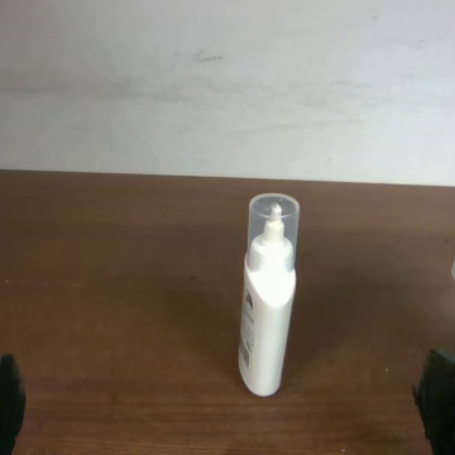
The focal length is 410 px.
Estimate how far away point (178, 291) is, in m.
0.39
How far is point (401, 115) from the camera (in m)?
0.57
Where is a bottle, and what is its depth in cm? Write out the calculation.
Position in the image: (269, 276)
Endpoints: (243, 294), (293, 296)
Apparent span = sqrt((293 - 243)^2 + (296 - 294)^2) = 50 px
True span ≈ 3.0 cm
Distance from the camera = focal length * true span / apparent span = 410 * 3.0 / 50 = 24.6 cm
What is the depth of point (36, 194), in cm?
55.5
